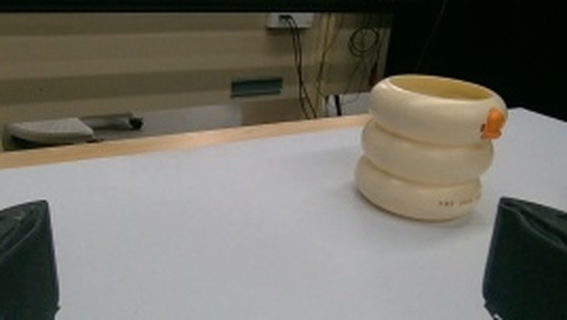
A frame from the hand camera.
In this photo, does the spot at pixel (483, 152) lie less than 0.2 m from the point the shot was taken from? nope
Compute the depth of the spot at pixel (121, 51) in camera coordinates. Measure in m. The camera is 1.400 m from the spot at pixel (121, 51).
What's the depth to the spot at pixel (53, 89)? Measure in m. About 1.342 m from the camera.
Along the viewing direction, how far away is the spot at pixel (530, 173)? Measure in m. I'd estimate 0.511 m.
